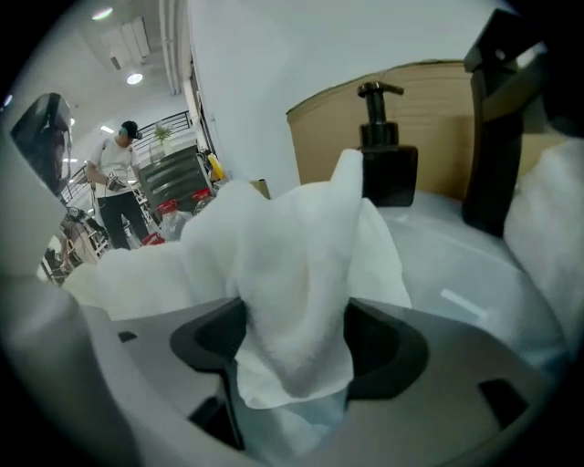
Operator: Estimate the camera's range to the spot at (193, 120).
Robot: 3236 millimeters, roughly.
Operator: what is distance between the spot at (193, 120) and the spot at (411, 202)
Robot: 5866 millimeters
Operator: How far away does the spot at (314, 161) sit from the point where this was shot?
Robot: Somewhere near 358 millimeters.
